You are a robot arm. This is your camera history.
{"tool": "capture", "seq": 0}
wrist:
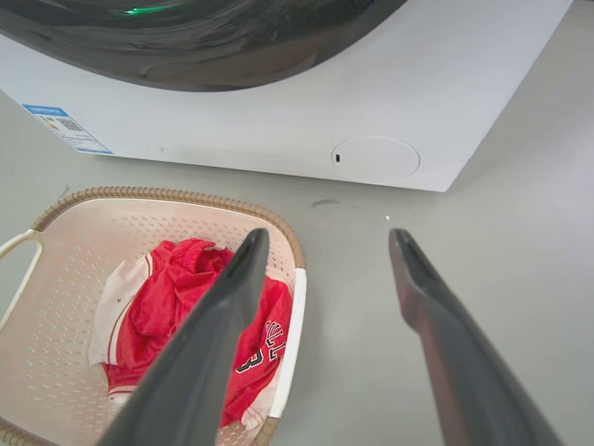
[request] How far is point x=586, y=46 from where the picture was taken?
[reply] Around 550 mm.
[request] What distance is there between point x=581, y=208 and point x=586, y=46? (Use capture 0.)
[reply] Around 398 mm.
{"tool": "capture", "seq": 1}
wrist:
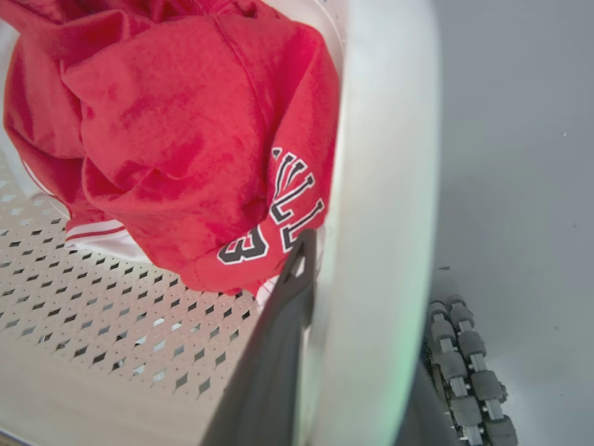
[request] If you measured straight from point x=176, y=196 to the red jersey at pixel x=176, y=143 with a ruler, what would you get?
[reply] Around 26 mm.
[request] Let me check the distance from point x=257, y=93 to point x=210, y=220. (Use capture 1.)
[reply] Around 67 mm.
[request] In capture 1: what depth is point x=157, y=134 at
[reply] Around 151 mm.
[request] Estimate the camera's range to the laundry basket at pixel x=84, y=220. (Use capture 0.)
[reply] Around 367 mm.
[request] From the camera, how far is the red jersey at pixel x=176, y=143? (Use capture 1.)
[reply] Around 152 mm.
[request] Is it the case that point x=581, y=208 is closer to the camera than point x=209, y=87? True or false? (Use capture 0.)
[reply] False.
